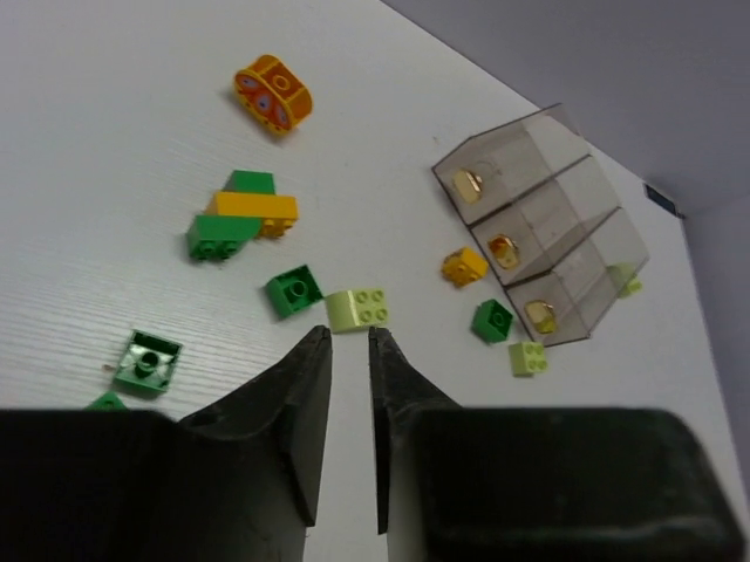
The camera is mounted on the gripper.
**You're trying to reach the yellow brick at (227, 204). Move left or right?**
Left.

**left/right distance from the fingertips to the dark green lego at (293, 292)
[mm]**
51 mm left.

**What's the approach distance from the fingertips to the orange-yellow lego at (464, 266)? [mm]**
219 mm.

**What is the separation between the fingertips and the yellow-green lego at (358, 309)? [mm]**
230 mm.

